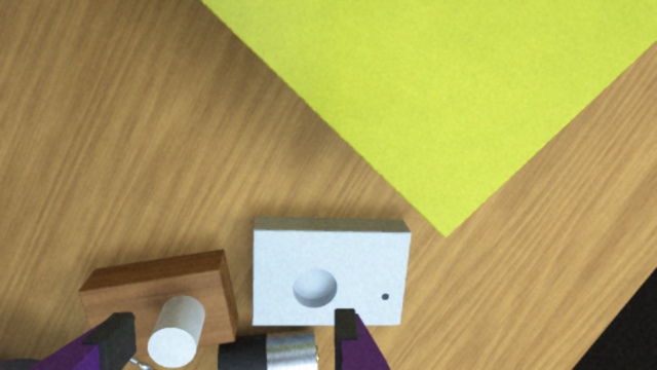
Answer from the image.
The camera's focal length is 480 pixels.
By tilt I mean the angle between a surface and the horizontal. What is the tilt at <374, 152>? around 12 degrees
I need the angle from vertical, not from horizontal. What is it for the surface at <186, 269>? around 1 degree
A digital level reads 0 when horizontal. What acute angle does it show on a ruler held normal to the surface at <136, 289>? around 89 degrees
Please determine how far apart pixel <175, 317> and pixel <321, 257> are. around 72 millimeters
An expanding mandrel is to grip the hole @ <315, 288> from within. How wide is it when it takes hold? around 22 millimeters
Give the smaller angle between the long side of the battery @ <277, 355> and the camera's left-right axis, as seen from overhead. around 2 degrees
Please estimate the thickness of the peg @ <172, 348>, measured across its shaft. around 20 millimeters
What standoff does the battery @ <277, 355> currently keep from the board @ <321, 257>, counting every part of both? around 8 millimeters
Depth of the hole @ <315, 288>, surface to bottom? around 8 millimeters
